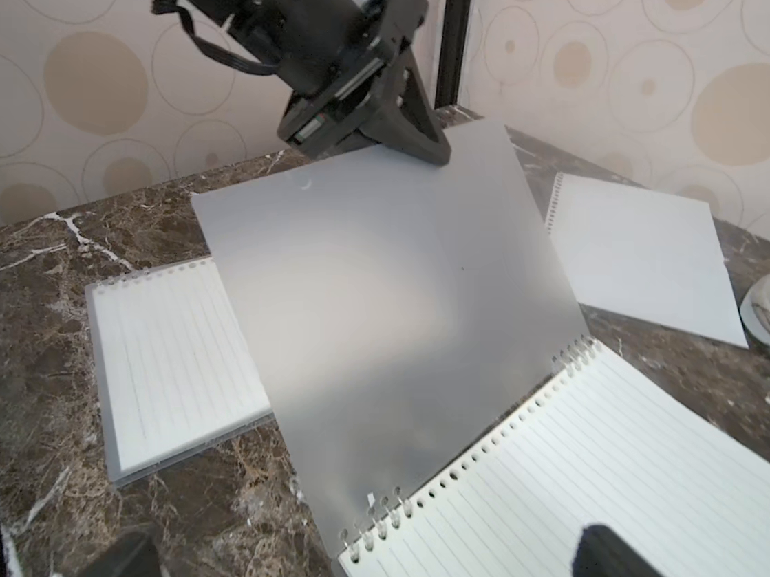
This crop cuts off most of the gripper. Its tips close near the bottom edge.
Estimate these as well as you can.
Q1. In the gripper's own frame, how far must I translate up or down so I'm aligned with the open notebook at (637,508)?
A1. down: 14.4 centimeters

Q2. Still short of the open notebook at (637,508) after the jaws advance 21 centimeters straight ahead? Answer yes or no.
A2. no

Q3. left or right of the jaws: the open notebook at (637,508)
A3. right

